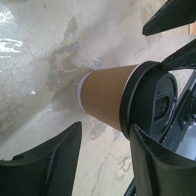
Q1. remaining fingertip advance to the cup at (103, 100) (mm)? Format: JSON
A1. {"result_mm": 30}

